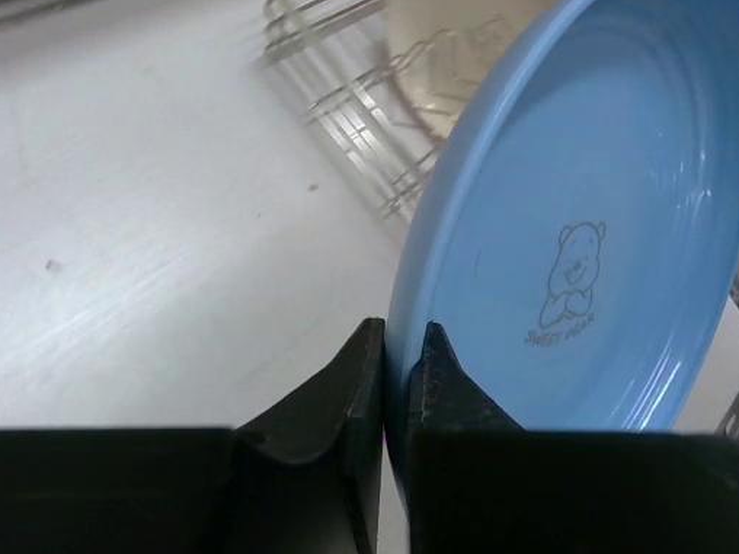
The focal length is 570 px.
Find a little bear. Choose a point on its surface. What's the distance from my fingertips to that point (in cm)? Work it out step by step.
Where the fingertips would meet: at (403, 336), depth ≈ 14.9 cm
Little bear: at (566, 274), depth ≈ 19.5 cm
Ahead = object depth - fingertip depth = 19.5 - 14.9 = 4.6 cm
Right of the fingertips ≈ 5.4 cm
Down from the fingertips ≈ -1.6 cm
Total distance = √(ahead² + right² + down²) = √(4.6² + 5.4² + (-1.6)²) = 7.3 cm
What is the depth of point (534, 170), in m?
0.163
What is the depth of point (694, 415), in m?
0.650
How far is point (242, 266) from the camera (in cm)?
45.2
